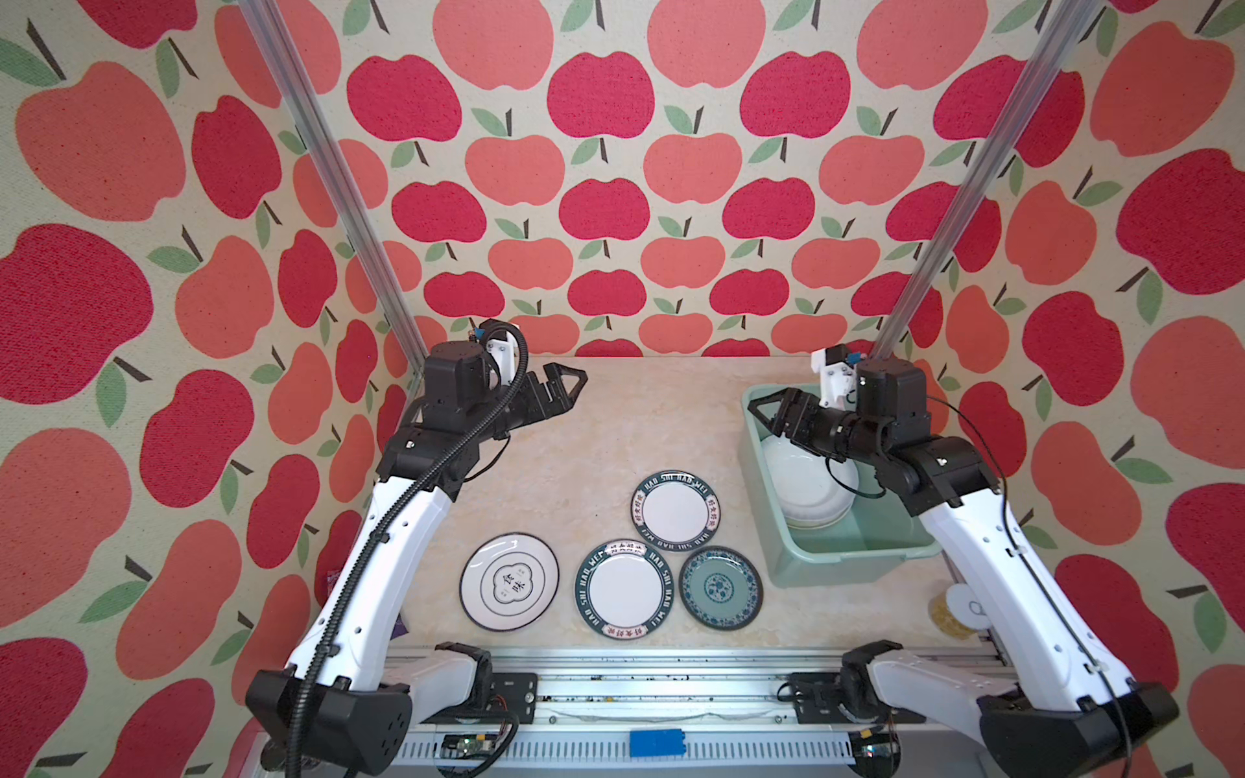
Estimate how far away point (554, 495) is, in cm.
98.7
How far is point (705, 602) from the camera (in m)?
0.85
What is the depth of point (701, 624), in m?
0.82
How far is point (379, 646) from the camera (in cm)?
41.0
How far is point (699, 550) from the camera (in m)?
0.90
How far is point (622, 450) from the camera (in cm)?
106.4
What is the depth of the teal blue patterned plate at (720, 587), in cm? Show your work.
Physical size ≈ 15.1 cm
Opposite edges: (679, 587), (762, 587)
Size in the image = 762 - 679 = 83 px
Focal length ≈ 470 px
Distance = focal length · physical size / size in the image = 470 · 15.1 / 83 = 85.5 cm
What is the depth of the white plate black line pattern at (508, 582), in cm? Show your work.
Physical size ≈ 16.5 cm
Opposite edges: (477, 551), (539, 612)
Size in the image = √((539 - 477)² + (612 - 551)²) = 87 px
Distance = focal length · physical size / size in the image = 470 · 16.5 / 87 = 89.1 cm
